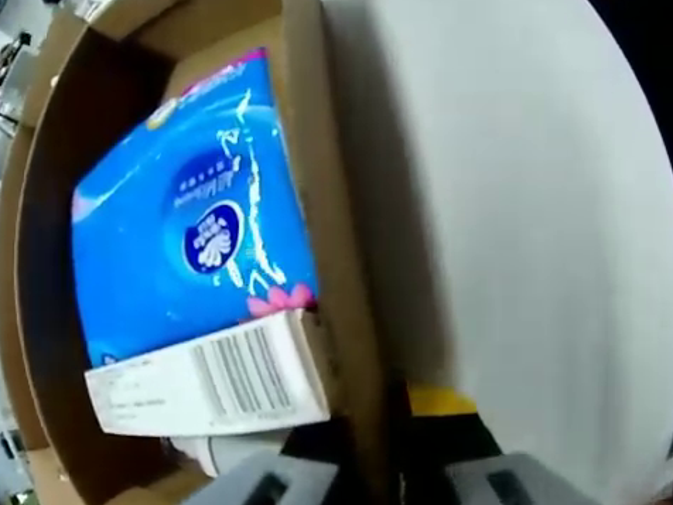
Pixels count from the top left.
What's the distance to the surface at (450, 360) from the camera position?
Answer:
12 centimeters
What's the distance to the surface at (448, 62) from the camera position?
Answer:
13 centimeters
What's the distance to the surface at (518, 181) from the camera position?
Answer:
12 centimeters
